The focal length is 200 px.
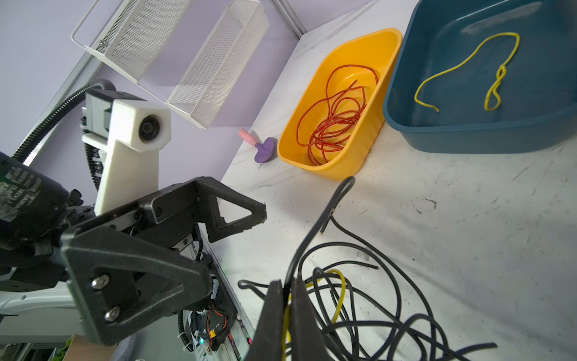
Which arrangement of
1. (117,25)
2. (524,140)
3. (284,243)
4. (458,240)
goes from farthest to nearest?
(117,25), (284,243), (458,240), (524,140)

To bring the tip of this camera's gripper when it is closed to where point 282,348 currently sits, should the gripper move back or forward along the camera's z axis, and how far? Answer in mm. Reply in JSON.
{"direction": "back", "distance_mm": 33}

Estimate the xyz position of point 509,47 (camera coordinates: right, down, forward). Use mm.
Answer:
(273, -144, 246)

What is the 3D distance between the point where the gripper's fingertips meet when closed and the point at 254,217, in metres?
0.105

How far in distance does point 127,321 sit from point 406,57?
38.1 centimetres

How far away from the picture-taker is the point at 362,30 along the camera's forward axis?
0.479m

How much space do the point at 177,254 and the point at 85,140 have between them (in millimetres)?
109

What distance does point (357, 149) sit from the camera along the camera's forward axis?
28.8 cm

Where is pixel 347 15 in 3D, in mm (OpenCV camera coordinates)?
(175, -416, 565)

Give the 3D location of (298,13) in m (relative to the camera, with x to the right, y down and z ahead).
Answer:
(0.047, -0.516, 0.695)

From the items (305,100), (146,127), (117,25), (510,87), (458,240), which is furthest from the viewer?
(117,25)

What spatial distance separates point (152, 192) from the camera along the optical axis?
0.582 ft

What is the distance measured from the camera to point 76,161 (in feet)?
1.606

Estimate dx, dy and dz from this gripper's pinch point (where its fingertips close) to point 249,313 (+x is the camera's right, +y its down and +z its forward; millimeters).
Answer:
(-59, 168, 245)

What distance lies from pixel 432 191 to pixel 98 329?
311 mm

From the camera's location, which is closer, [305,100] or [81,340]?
[305,100]

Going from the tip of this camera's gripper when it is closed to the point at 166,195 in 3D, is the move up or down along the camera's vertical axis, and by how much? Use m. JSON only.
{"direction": "up", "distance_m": 0.033}

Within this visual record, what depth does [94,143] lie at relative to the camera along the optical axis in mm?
144

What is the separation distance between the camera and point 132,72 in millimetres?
421

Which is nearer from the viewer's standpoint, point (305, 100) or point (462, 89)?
point (462, 89)

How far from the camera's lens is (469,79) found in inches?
10.24

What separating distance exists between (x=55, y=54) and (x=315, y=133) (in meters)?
0.577

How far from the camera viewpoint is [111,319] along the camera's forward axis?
4.63 inches

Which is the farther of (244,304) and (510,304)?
(244,304)

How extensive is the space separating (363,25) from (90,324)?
0.633 metres

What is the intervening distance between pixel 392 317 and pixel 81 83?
70.6cm

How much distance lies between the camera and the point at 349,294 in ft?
0.809
